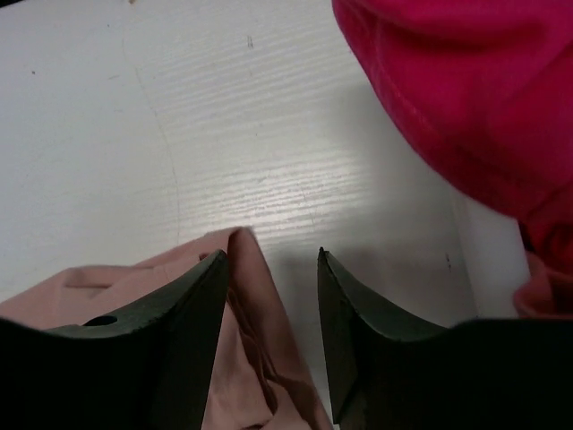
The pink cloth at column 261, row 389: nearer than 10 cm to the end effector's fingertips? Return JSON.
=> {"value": true}
